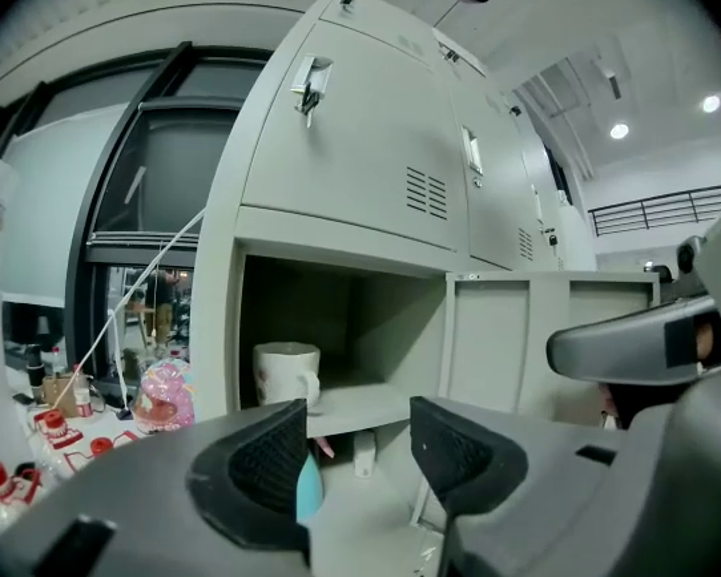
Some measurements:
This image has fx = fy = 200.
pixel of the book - not found
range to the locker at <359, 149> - 21.2 centimetres
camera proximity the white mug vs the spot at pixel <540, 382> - the spot at pixel <540, 382>
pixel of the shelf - <365, 402>
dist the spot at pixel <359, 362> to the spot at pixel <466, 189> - 44.2 centimetres
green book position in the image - not in frame
